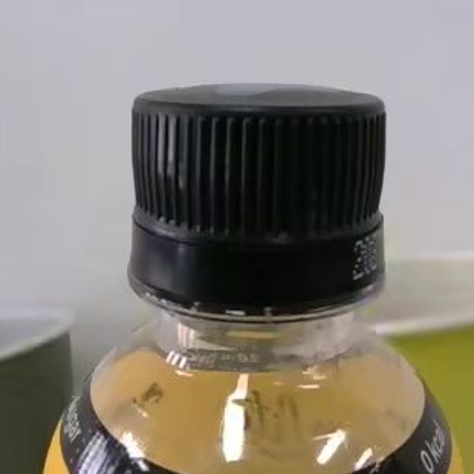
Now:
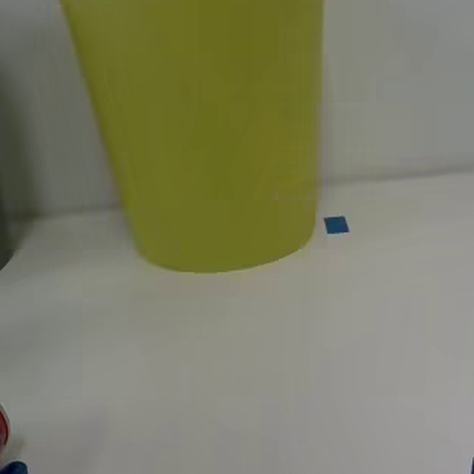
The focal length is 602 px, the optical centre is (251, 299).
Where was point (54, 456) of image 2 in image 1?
out of view
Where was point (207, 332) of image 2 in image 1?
out of view
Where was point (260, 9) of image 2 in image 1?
out of view
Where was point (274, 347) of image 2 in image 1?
out of view
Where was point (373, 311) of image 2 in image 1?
out of view
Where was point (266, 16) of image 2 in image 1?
out of view
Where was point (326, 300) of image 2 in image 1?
out of view
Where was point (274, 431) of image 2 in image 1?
out of view
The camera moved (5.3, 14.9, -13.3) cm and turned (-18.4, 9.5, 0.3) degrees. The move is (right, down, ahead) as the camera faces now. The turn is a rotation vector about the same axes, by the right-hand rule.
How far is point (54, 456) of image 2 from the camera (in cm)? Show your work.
Match in image 1: out of view, so can't triangulate
Depth ≈ 29.9 cm
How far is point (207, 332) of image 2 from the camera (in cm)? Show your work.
Match in image 1: out of view, so can't triangulate
Depth ≈ 38.9 cm
